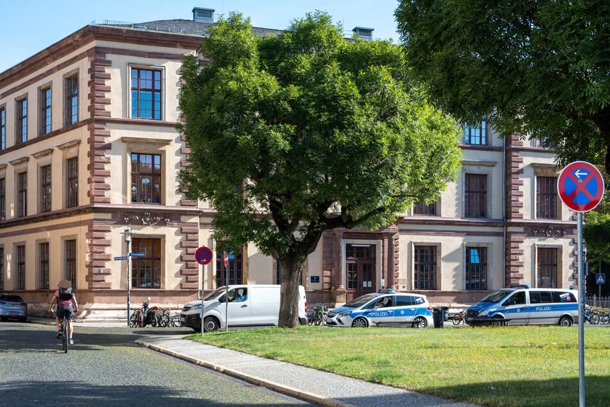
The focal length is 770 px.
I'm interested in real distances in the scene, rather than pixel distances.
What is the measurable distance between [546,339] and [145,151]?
74.6 feet

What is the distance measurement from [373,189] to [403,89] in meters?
4.20

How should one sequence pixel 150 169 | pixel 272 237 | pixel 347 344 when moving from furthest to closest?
pixel 150 169 → pixel 272 237 → pixel 347 344

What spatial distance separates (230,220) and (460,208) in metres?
22.6

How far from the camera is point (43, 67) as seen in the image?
136ft

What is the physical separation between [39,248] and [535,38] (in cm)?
3580

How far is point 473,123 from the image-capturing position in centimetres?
1249

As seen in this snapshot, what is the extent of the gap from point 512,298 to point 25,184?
1074 inches

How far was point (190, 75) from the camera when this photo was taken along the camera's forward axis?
2617cm

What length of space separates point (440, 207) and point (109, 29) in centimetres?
2056

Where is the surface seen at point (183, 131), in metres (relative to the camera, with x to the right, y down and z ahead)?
(-4.36, -2.60, 27.59)

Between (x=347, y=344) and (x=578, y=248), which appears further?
(x=347, y=344)

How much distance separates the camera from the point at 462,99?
1206 cm

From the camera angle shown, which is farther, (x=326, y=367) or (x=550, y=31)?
(x=326, y=367)

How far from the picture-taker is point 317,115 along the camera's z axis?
22.9m

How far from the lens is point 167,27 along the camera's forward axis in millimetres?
40812

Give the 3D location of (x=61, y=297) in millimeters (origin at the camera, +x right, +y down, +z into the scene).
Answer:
(-6130, 2370, 19344)

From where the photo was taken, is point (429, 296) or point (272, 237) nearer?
point (272, 237)

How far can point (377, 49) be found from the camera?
83.2 feet

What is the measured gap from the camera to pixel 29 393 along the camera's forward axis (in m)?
11.7

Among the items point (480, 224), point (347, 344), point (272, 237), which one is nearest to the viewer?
point (347, 344)

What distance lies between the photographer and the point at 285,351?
18.1m

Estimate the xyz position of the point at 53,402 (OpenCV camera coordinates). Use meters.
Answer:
(-3.55, 2.81, 10.84)
